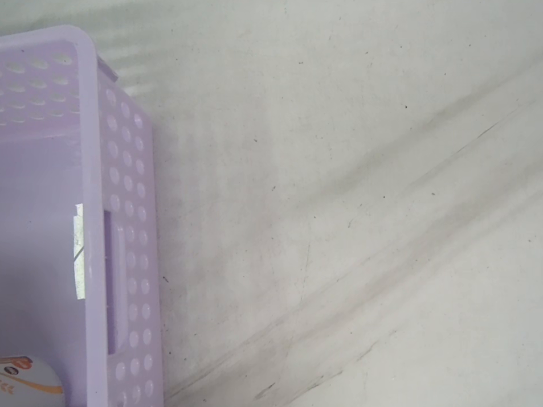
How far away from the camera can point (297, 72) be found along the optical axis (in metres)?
0.287

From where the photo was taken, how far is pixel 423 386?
0.222 m

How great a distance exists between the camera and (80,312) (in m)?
0.287

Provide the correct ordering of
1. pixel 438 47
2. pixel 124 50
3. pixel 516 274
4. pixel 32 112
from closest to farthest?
pixel 516 274 → pixel 438 47 → pixel 32 112 → pixel 124 50

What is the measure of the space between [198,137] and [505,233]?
0.725ft

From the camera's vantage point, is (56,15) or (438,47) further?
(56,15)

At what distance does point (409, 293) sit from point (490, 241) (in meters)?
0.062

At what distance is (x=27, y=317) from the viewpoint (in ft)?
0.970

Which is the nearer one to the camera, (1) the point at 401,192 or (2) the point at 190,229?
(1) the point at 401,192

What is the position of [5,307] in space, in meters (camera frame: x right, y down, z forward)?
(-0.188, 0.072, 0.302)

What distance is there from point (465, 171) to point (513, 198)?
3.6 centimetres

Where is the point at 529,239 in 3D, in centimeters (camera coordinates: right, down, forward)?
(16.7, 2.1, 22.5)

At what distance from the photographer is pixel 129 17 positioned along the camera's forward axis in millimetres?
329

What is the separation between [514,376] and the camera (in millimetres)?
210

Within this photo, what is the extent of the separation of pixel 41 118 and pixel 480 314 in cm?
32.5

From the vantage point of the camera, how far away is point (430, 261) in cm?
23.7

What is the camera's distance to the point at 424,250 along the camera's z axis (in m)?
0.239

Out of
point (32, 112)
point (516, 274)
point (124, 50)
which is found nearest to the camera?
point (516, 274)

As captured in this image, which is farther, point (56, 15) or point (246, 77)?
point (56, 15)

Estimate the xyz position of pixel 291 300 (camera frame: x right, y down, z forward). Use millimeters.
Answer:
(14, 62, 253)

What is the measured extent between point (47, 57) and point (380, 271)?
0.744ft

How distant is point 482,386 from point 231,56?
27.5 cm

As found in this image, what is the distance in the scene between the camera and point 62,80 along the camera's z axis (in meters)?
0.267
